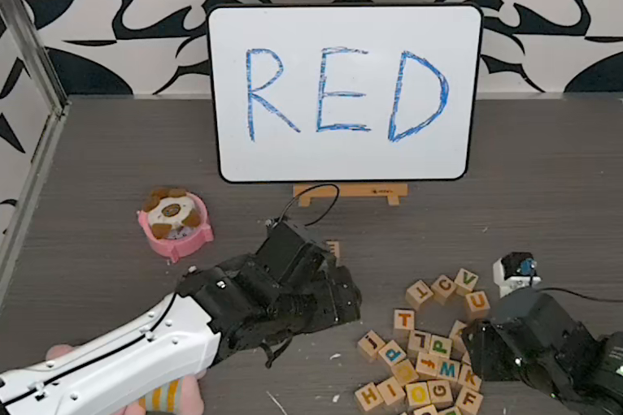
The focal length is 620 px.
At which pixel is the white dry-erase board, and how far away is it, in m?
(300, 92), 0.971 m
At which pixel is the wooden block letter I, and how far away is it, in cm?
(390, 391), 84.2 cm
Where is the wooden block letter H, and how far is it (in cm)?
(369, 395), 84.0 cm
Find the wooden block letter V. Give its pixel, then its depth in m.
(465, 282), 0.948 m
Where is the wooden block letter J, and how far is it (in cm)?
(370, 343), 88.6 cm
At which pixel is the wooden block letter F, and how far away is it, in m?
(468, 401), 0.833 m
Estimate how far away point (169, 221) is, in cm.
96.4
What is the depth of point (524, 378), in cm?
66.6
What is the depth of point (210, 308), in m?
0.572
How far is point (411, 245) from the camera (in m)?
1.022
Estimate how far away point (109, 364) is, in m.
0.489
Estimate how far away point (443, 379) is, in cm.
85.4
